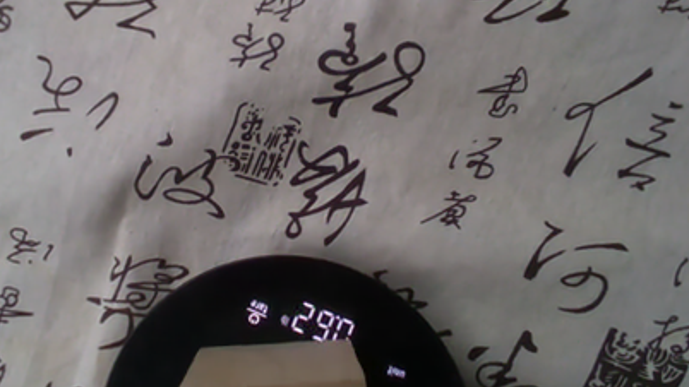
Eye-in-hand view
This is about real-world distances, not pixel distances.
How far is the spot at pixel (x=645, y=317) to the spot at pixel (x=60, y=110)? Roughly 24.8cm in a straight line.
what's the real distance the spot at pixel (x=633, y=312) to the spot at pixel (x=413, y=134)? Estimated: 11.1cm.
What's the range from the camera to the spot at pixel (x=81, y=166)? About 31.1cm.
